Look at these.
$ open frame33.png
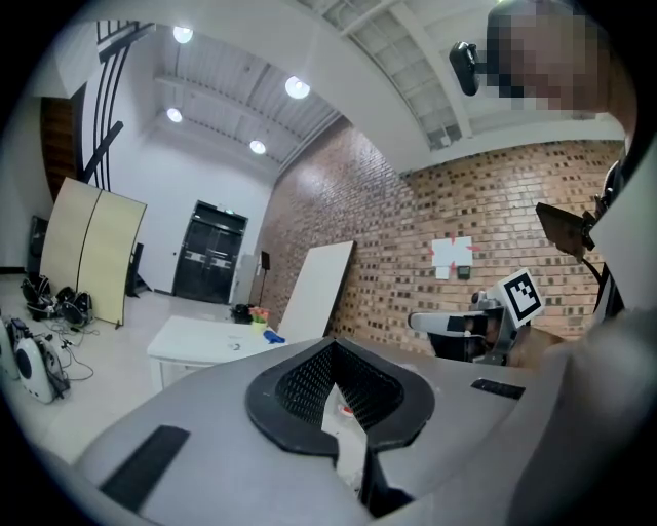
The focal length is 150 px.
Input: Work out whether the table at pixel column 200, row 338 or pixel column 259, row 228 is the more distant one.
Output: Pixel column 259, row 228
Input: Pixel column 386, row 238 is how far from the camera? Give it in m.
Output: 1.49 m
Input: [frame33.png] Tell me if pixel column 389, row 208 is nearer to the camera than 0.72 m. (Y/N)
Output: N
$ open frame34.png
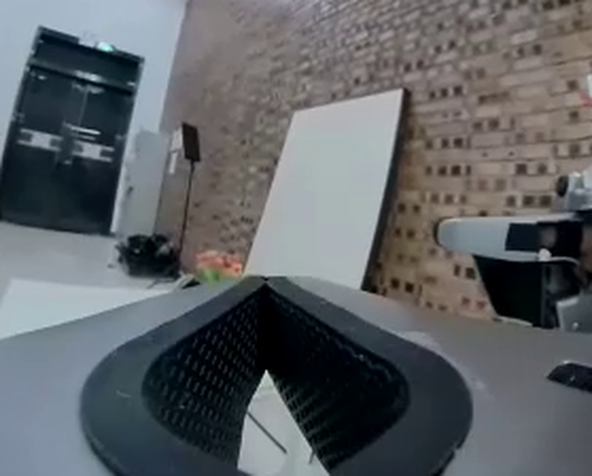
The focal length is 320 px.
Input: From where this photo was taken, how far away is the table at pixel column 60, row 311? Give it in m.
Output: 0.79 m
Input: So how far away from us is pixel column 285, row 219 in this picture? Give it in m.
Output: 1.94 m
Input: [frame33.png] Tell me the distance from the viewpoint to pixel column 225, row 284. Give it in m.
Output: 4.83 m
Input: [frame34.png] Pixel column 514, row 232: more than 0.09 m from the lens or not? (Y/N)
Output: Y
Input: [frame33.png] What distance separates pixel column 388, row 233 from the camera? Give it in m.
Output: 1.48 m
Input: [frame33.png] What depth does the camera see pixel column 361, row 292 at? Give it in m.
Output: 1.55 m
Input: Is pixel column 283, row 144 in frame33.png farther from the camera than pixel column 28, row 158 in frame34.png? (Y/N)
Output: Y
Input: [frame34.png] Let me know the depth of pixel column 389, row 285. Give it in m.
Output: 1.66 m
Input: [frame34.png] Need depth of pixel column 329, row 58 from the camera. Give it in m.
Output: 1.94 m
